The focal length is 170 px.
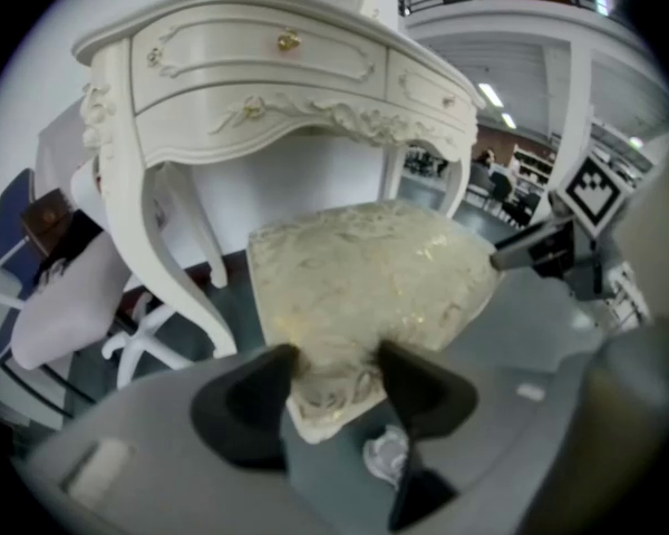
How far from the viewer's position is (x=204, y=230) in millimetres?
523

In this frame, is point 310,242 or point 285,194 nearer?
point 310,242

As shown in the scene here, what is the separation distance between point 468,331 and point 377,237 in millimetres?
731

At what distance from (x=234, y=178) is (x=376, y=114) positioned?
52.6cm

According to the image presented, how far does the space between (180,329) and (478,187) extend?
3.386 metres

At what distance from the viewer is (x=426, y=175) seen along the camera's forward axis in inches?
176.17

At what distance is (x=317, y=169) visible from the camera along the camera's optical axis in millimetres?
655

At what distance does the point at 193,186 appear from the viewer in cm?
44.1

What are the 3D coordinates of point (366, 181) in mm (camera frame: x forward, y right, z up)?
(809, 167, 451)

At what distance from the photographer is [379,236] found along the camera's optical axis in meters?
0.145

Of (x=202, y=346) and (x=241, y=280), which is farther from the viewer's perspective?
(x=241, y=280)

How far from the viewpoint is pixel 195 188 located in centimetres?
45.8

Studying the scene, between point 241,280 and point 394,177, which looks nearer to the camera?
point 241,280

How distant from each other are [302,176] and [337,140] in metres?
0.217

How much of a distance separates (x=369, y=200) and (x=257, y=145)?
2.661 feet

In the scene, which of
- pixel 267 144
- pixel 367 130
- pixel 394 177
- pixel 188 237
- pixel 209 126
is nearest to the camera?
pixel 209 126

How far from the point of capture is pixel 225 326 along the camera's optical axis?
1.278 ft

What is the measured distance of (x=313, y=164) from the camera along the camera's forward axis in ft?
2.078

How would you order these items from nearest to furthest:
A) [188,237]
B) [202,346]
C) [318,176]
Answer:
[202,346] → [188,237] → [318,176]

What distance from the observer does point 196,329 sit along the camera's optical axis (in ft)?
1.620

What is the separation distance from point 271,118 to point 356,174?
0.673m

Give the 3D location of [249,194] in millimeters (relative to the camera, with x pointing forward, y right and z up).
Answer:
(581, -332, 285)

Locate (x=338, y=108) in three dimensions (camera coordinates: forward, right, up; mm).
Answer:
(203, 7, 249)
